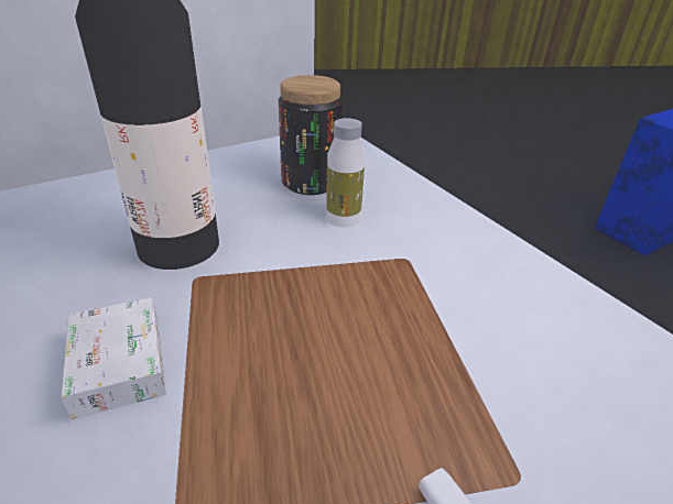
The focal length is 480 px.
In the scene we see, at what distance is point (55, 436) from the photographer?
0.339 meters

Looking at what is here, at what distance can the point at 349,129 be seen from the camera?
19.98 inches

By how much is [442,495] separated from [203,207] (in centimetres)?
33.3

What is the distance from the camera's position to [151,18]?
1.205 feet

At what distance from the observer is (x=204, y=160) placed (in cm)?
46.4

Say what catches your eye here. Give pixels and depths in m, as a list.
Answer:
- bottle [345, 174]: 0.531 m
- box [112, 358]: 0.364 m
- jar [307, 131]: 0.575 m

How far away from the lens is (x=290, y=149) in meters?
0.597

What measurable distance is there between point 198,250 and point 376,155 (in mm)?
348

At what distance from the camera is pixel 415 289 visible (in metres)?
0.482

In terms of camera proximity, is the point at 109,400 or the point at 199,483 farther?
the point at 109,400

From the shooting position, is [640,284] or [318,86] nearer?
[318,86]

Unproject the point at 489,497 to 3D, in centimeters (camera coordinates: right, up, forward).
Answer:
(10.0, -16.1, 31.4)

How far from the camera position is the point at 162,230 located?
0.468 meters

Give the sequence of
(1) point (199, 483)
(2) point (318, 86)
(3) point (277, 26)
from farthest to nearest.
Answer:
(3) point (277, 26) → (2) point (318, 86) → (1) point (199, 483)

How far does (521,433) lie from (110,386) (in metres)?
0.301

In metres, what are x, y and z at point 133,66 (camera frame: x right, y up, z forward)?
(-0.160, 0.146, 0.378)

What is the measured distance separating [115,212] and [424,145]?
210.8cm

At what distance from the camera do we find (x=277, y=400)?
1.215 ft
